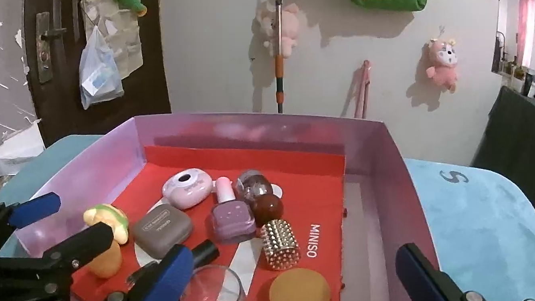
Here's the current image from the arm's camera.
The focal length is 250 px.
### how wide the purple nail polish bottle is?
32 millimetres

